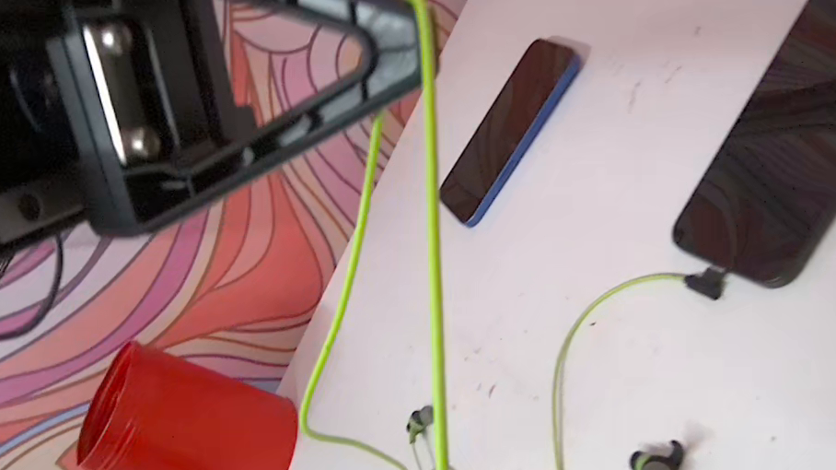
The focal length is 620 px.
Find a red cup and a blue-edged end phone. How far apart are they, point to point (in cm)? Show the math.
Red cup: pixel (189, 433), depth: about 51.4 cm
Blue-edged end phone: pixel (545, 72), depth: about 48.3 cm
Difference in the image plane: about 39.6 cm
Depth difference = 51.4 - 48.3 = 3.1 cm
Distance = sqrt(difference in the image plane^2 + depth difference^2) = sqrt(39.6^2 + 3.1^2) = 39.7 cm
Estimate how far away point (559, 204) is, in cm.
42.6
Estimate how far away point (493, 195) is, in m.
0.483
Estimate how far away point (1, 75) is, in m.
0.143
